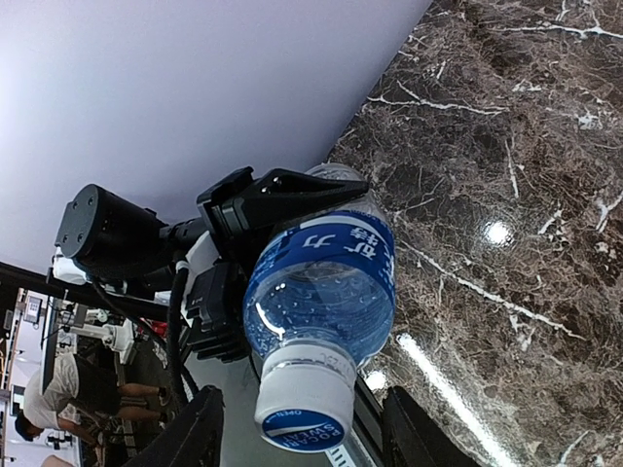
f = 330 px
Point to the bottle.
(326, 277)
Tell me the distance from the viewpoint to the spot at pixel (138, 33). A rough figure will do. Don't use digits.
Forty-two centimetres
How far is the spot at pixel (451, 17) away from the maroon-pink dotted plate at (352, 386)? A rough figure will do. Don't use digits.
Maroon-pink dotted plate not found
